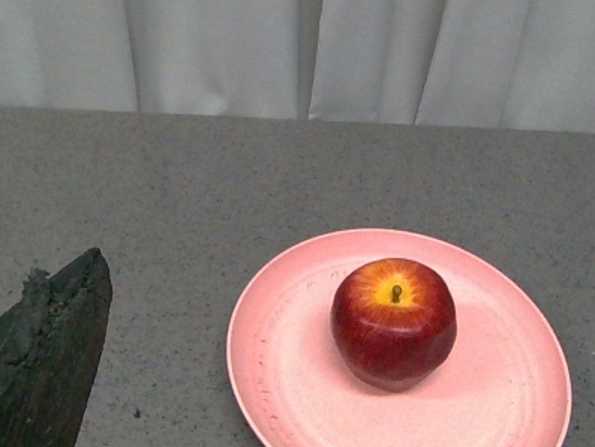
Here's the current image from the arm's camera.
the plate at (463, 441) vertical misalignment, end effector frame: down by 10.6 inches
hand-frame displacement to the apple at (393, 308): right by 1.9 inches, down by 7.7 inches, forward by 7.6 inches
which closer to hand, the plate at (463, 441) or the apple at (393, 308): apple
